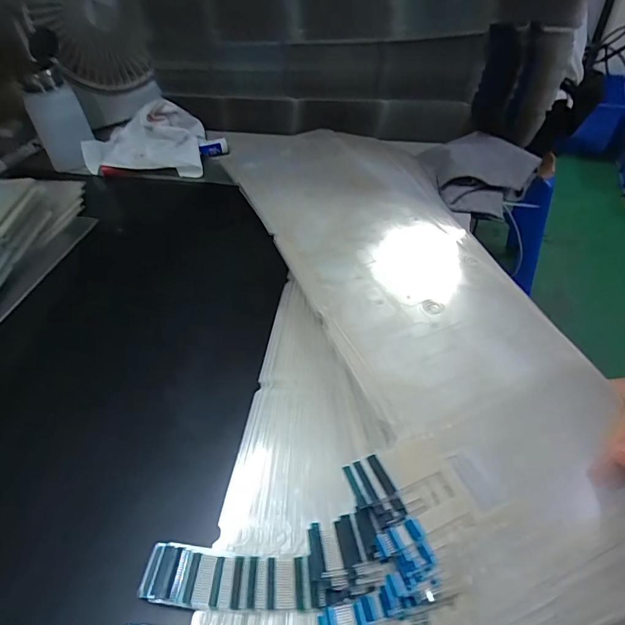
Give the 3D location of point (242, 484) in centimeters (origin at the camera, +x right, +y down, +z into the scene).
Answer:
(-3.8, 9.3, 23.8)

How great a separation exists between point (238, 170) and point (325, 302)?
20.3 centimetres

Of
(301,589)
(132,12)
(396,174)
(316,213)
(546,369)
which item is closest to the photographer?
(301,589)

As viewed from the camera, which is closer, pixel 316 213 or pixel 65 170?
pixel 316 213

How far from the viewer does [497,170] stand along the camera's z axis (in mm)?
439

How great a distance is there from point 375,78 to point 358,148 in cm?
7.3

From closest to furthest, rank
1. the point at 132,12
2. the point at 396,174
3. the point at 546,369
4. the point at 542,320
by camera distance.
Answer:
the point at 546,369
the point at 542,320
the point at 396,174
the point at 132,12

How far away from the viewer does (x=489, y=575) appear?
178 millimetres

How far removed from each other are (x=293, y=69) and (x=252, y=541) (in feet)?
1.498

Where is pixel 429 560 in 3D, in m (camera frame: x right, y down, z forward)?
(0.048, 0.103, 0.182)

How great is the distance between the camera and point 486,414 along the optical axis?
0.227 metres

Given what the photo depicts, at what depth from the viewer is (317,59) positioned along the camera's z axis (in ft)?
1.494

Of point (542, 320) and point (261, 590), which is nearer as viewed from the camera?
point (261, 590)

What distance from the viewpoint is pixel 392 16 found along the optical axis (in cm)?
42.7

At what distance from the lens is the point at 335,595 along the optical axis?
0.615 feet

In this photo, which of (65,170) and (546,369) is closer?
(546,369)

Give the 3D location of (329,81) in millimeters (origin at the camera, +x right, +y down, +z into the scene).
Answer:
(18, -247, 473)

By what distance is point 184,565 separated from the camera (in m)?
0.202

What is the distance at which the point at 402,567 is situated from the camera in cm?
18.1

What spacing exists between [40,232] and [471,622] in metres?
0.431

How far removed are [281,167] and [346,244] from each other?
14.0 centimetres

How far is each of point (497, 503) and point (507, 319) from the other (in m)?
0.120

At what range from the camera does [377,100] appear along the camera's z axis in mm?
478
